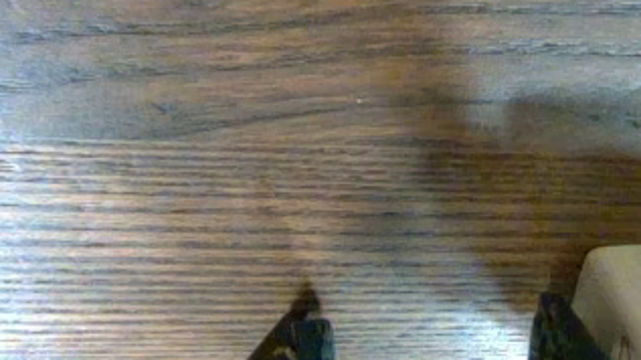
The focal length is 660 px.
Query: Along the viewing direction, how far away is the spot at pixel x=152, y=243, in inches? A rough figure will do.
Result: 4 in
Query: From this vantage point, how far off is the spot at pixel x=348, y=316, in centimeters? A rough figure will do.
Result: 10 cm
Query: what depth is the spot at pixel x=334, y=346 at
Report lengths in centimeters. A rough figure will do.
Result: 10 cm
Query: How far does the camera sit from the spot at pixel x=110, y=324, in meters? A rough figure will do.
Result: 0.10 m
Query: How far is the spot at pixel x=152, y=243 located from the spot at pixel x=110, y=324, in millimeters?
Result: 16 mm
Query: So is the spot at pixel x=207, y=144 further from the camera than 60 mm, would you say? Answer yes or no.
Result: yes
